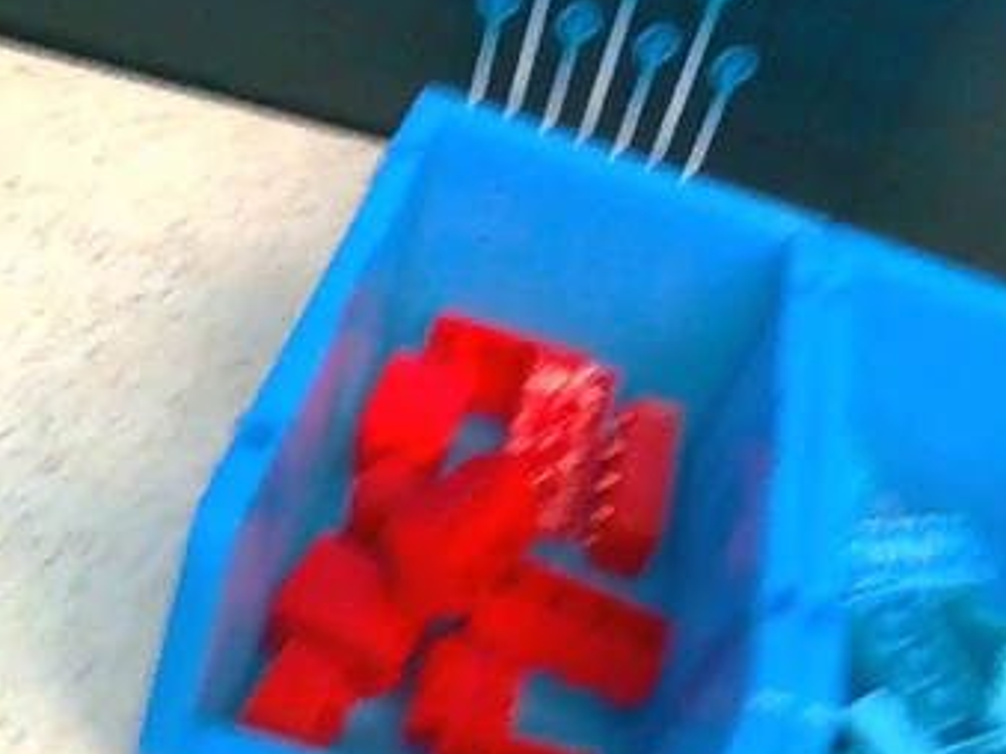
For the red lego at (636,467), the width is 2.8 cm.
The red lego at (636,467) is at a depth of 42.3 cm.
